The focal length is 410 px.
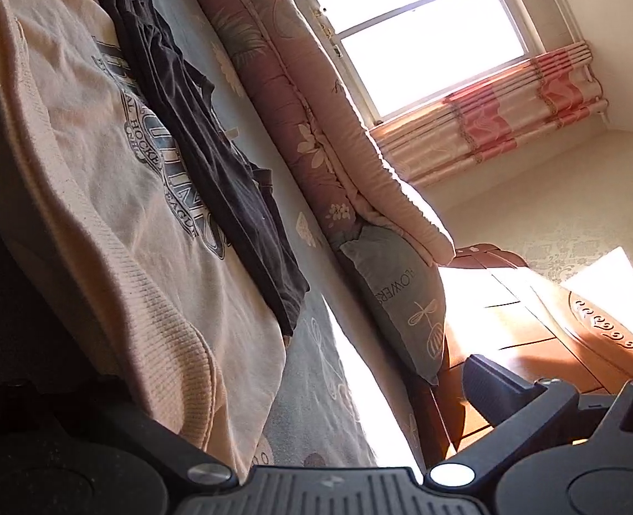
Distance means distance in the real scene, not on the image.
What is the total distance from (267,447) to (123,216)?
0.587ft

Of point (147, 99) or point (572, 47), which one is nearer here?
point (147, 99)

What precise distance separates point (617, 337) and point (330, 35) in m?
2.347

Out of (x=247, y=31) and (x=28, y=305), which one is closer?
(x=28, y=305)

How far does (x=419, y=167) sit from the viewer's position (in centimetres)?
251.2

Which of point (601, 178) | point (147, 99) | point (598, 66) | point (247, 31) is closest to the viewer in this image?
point (147, 99)

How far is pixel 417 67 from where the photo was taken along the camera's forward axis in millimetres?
2490

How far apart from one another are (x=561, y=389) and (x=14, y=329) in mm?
174

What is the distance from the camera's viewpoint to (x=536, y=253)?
167.7cm

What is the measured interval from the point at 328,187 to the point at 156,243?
0.807m

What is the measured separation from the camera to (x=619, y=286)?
3.818ft

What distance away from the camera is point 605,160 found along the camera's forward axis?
206.9 centimetres

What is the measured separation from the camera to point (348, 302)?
86.1 cm

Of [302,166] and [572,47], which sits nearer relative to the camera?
[302,166]

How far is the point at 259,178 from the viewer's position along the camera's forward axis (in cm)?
56.5

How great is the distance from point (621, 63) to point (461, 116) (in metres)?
1.232

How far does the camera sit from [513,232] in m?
1.968

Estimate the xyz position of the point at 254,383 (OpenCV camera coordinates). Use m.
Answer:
(-0.045, 0.091, 0.288)

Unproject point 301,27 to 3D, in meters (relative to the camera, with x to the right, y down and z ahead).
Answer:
(-0.042, -0.588, 0.945)

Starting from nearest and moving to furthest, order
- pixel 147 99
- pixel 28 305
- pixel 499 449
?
pixel 499 449 → pixel 28 305 → pixel 147 99

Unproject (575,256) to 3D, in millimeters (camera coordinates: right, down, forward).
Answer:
(1072, -5, 1479)

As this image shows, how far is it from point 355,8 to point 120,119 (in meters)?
2.660

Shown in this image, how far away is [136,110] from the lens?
0.290 metres
